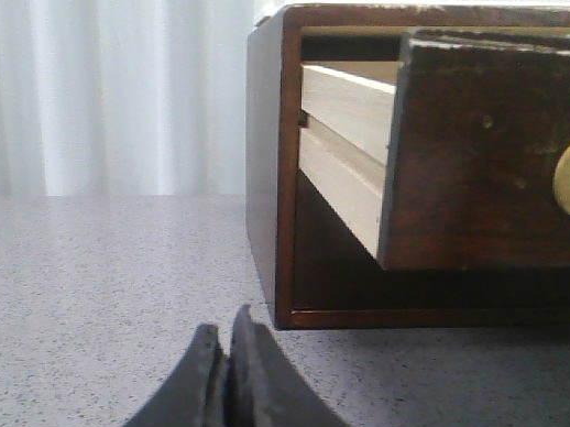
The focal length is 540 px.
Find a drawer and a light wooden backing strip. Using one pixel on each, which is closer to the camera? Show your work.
Drawer: pixel (445, 153), depth ≈ 18.0 cm
Light wooden backing strip: pixel (349, 178), depth ≈ 23.7 cm
Depths: 18.0 < 23.7
Closer to the camera: drawer
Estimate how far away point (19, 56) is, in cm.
71.6
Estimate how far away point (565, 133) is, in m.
0.179
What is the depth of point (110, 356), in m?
0.346
